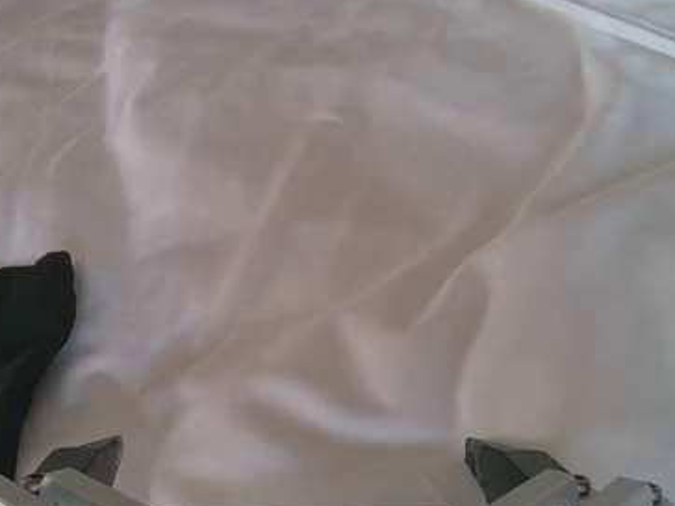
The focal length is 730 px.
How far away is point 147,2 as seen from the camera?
0.772 meters

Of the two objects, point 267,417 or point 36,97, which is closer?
point 267,417

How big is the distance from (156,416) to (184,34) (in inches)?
16.80

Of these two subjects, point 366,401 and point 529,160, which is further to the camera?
point 529,160

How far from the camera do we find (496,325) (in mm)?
249

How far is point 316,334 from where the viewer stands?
0.919ft

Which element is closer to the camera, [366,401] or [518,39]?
[366,401]

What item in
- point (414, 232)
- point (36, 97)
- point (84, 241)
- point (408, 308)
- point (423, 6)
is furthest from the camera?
point (36, 97)

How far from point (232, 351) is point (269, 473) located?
82 mm

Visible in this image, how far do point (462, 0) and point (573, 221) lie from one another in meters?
0.285

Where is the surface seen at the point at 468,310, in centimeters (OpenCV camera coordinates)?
(4.5, 2.1, 25.9)

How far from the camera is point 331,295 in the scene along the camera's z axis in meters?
0.309

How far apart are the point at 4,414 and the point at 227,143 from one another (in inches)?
8.45

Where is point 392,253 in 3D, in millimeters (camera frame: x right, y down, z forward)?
(23, 0, 318)

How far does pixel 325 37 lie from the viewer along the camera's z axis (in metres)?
0.529

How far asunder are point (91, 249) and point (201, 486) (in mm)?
215

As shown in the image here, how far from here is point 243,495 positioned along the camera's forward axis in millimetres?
228

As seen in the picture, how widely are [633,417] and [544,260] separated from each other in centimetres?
7.1

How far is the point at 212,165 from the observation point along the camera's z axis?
43.1 cm

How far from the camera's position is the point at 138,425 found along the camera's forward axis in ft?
0.948

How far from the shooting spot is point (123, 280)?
0.381 metres

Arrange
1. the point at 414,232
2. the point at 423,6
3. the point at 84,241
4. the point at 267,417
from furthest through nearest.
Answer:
1. the point at 423,6
2. the point at 84,241
3. the point at 414,232
4. the point at 267,417

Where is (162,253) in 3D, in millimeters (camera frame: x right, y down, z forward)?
(-95, 0, 385)
